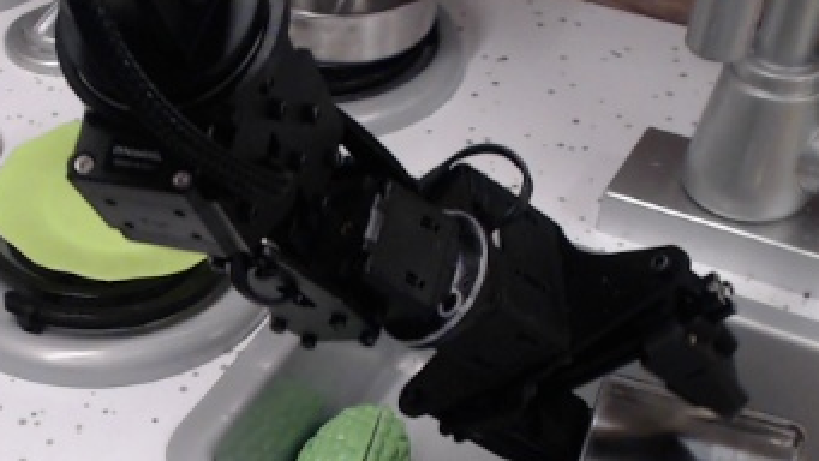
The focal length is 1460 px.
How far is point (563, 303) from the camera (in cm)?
41.8
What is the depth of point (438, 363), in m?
0.453
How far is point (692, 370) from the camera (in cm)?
41.7
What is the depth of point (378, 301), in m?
0.387
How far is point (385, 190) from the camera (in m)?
0.375
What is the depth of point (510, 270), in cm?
40.5
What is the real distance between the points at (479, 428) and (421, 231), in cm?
8.9
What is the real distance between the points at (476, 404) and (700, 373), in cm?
6.7
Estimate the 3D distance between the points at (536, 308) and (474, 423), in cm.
5.7
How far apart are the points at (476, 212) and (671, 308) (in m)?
0.062
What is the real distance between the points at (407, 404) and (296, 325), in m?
0.069
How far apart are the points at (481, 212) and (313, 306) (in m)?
0.060
